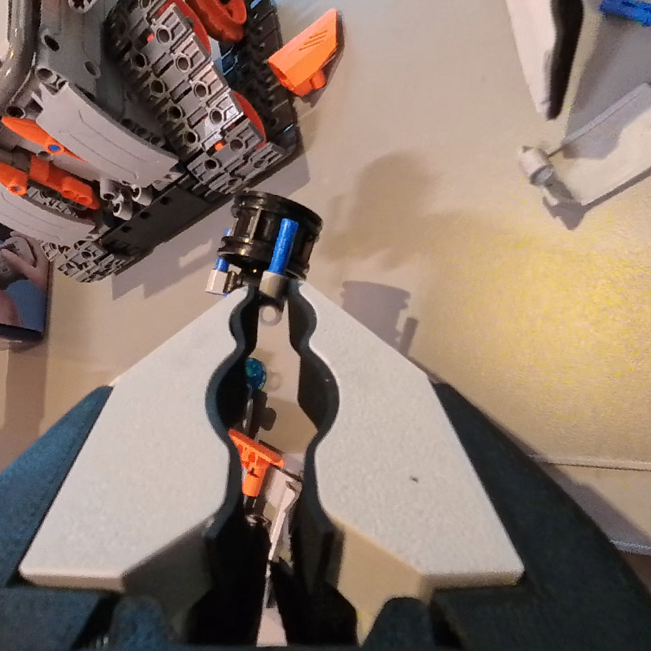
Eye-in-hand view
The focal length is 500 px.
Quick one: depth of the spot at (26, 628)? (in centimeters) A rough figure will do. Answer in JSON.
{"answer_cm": 5}
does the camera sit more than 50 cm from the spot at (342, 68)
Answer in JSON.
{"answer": false}
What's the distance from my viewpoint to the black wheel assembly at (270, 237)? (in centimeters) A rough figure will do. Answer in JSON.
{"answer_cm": 15}
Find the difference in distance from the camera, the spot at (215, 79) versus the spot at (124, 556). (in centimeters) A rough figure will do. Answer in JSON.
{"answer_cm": 14}
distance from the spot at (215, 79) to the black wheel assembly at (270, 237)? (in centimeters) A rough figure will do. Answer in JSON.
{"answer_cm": 9}
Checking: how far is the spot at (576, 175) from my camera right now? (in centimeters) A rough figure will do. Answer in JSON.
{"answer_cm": 17}
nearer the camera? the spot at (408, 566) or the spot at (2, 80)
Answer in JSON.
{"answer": "spot at (408, 566)"}
